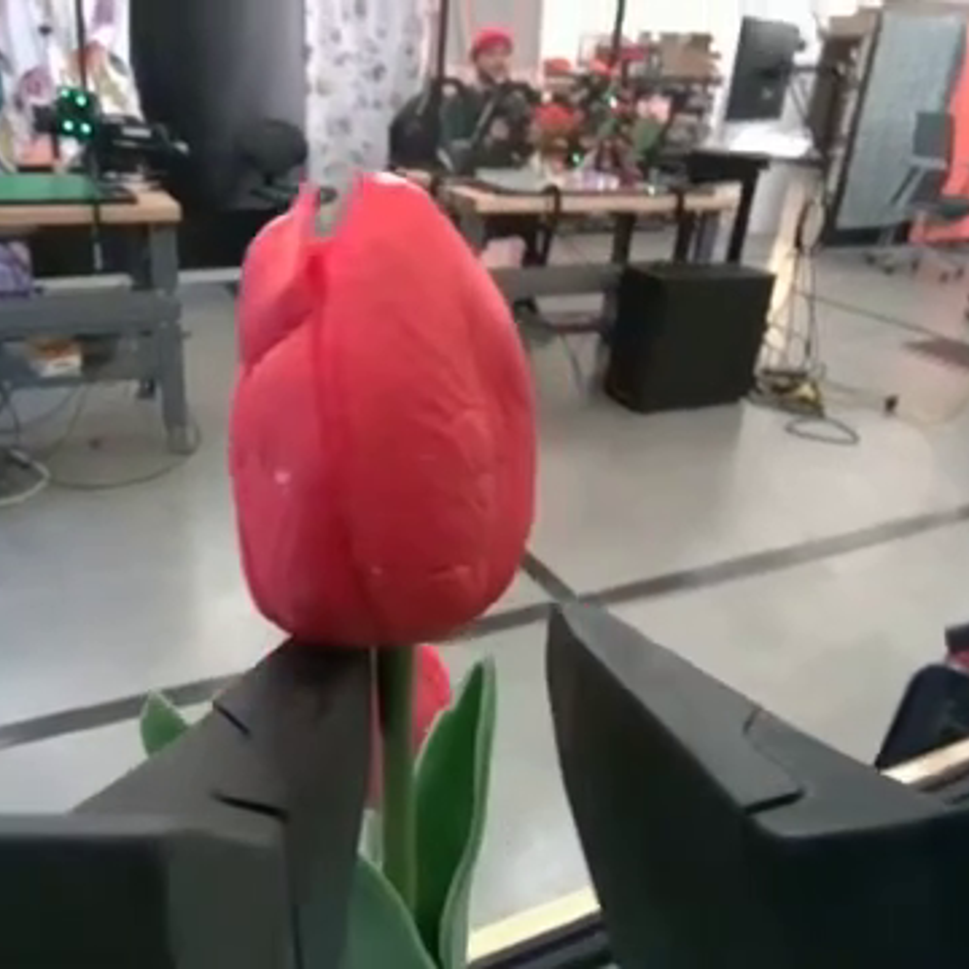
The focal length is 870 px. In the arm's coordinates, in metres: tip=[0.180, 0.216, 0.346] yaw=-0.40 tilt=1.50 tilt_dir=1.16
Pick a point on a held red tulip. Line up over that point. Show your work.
Held red tulip: pixel (383, 418)
Going straight down, the gripper lands at: (471, 643)
Error right in the image ≈ -0.012 m
Error up in the image ≈ -0.013 m, after correcting for the viewing angle (in raw pixels, the point is above the landing spot)
Image right, in the arm's axes = (cos(yaw), sin(yaw)) = (cos(-0.40), sin(-0.40)) = (0.921, -0.389)
Image up, in the arm's axes = (-sin(yaw), cos(yaw)) = (0.389, 0.921)
Move = error right · image right + error up · image up = -0.012 · (0.921, -0.389) + (-0.013) · (0.389, 0.921) = (-0.016, -0.007) m
Target = tip + move = (0.180, 0.216) + (-0.016, -0.007) = (0.164, 0.209) m
Length of the move = √((-0.016)² + (-0.007)²) = 0.017 m
Lined up already (within 0.02 m)? 0.017 < 0.02, so yes
